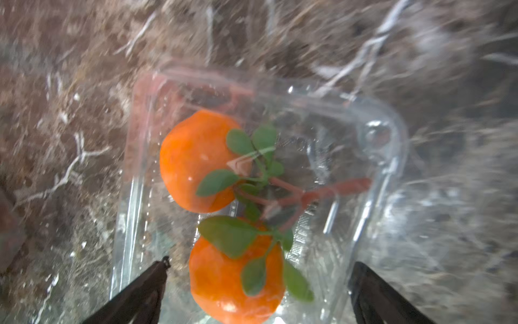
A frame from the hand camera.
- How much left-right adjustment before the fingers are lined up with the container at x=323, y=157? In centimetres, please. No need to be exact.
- 5 centimetres right to line up with the container at x=323, y=157.
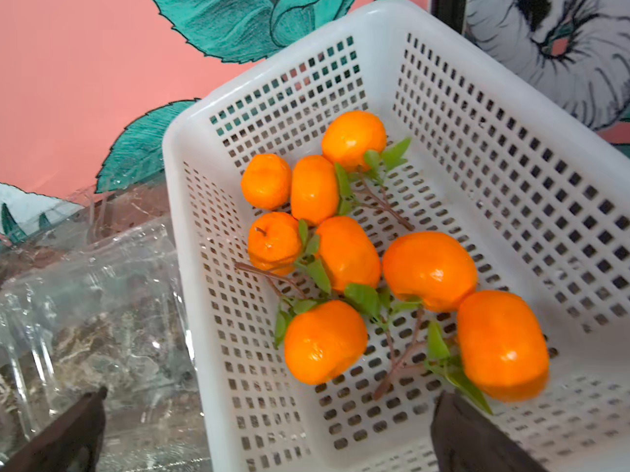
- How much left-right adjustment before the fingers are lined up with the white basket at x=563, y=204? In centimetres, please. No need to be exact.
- 19 centimetres right to line up with the white basket at x=563, y=204.
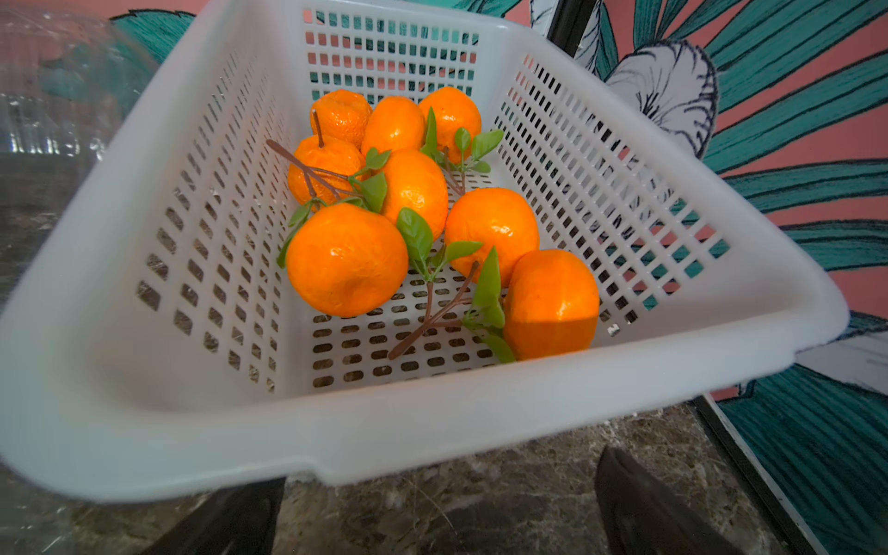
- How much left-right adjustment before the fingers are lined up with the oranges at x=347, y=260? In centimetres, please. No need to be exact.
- 4 centimetres left to line up with the oranges at x=347, y=260.
